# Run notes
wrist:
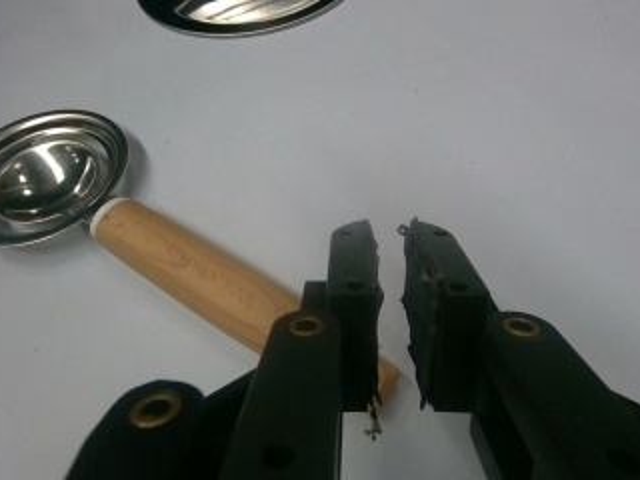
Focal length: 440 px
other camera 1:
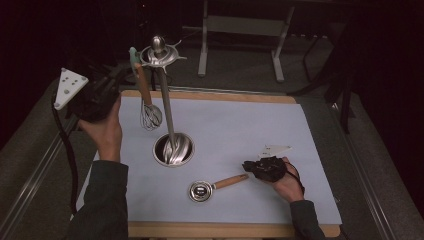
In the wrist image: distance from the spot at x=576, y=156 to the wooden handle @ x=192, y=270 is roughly 16.1 centimetres
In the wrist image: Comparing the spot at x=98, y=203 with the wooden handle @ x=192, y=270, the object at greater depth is the spot at x=98, y=203.
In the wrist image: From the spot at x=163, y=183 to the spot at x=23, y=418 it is 10.2 centimetres.
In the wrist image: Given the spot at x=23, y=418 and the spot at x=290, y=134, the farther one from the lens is the spot at x=290, y=134.
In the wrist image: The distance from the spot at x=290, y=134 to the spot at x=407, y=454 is 14.0 centimetres.
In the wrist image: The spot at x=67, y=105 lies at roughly 23.2 centimetres from the camera.
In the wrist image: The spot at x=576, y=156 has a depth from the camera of 17.7 centimetres.
